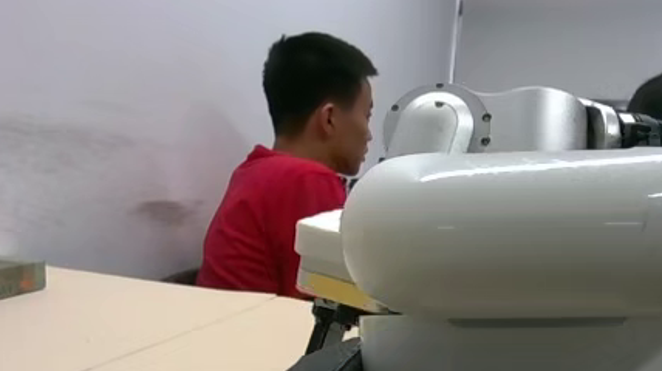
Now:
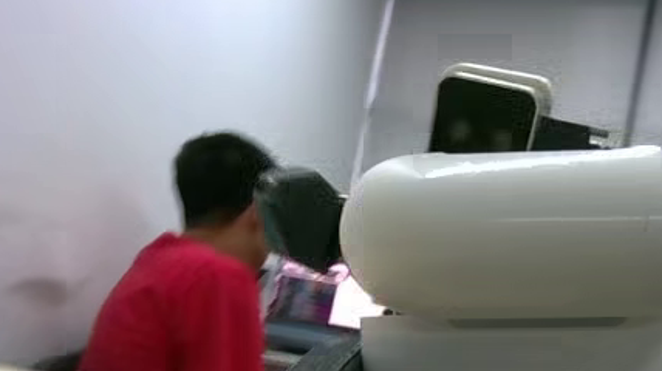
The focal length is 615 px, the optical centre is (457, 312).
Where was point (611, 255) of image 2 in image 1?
moved
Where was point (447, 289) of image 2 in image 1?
moved
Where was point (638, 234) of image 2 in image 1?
moved
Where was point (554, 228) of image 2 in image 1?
moved
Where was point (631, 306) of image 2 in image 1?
on the gripper
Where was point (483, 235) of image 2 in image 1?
moved
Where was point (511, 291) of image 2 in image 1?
moved
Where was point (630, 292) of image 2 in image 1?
on the gripper
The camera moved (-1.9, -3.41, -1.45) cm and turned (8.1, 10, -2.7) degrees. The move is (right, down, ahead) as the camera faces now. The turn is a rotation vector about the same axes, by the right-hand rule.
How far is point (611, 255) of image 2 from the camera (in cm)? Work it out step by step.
Same point in image 1: it moved, so can't triangulate
Depth ~ 7.6 cm
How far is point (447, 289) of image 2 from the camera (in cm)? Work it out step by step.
Same point in image 1: it moved, so can't triangulate
Depth ~ 8.0 cm
